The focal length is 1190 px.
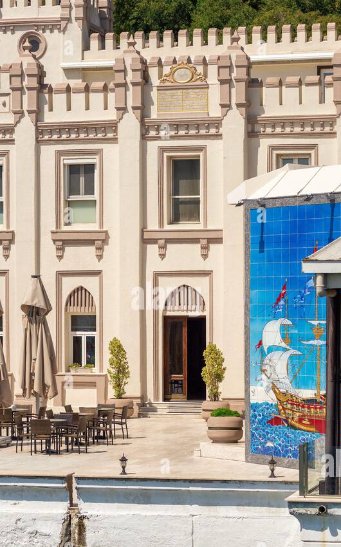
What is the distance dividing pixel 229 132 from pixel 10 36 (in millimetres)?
17415

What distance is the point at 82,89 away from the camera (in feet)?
121

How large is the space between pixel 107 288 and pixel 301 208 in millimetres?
13727

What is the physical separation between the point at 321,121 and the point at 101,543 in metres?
18.0

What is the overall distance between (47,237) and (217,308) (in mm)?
5806

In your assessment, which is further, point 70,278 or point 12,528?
point 70,278

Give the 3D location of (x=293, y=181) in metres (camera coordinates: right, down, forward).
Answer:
(2.54, -1.89, 24.60)

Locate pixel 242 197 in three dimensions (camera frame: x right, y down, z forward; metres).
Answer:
(1.52, -1.60, 25.02)

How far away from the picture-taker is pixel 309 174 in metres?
24.6

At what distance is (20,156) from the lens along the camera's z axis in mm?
37101

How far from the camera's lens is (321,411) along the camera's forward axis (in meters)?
23.1

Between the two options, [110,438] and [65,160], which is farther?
[65,160]

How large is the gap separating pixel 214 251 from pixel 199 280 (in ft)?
3.21

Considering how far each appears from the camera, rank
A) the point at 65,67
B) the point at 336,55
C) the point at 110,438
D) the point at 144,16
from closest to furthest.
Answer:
the point at 110,438
the point at 336,55
the point at 65,67
the point at 144,16

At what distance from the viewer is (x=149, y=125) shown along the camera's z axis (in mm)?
36313

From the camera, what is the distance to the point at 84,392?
36.1m

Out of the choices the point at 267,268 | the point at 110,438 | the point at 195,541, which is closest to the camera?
the point at 195,541

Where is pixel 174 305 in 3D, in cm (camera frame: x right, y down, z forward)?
(11, 100, 3643)

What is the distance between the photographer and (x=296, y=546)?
790 inches

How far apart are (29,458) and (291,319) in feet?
20.9

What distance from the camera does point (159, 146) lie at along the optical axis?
36.3 m

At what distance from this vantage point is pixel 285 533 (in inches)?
793

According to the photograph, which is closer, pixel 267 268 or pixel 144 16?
pixel 267 268
